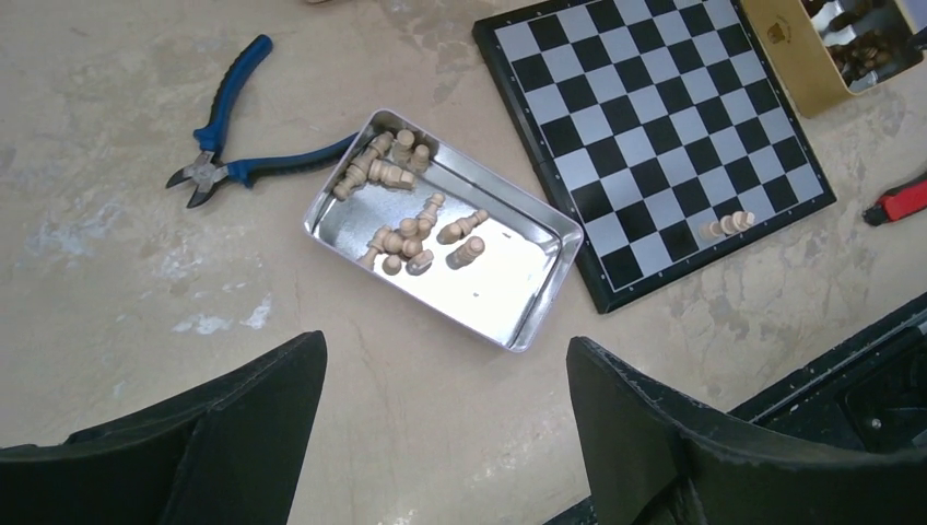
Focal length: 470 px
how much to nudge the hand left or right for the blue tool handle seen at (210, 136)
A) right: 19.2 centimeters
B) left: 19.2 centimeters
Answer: B
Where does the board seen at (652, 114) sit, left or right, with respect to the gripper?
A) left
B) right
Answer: B
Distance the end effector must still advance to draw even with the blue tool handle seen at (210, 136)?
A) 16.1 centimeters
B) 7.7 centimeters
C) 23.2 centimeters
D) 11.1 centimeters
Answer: C
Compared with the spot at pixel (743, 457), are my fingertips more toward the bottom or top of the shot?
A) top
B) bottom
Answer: A
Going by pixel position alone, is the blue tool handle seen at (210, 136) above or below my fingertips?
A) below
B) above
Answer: B
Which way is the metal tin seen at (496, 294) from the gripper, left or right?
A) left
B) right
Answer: B
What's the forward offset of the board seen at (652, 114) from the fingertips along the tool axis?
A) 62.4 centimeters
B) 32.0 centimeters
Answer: B
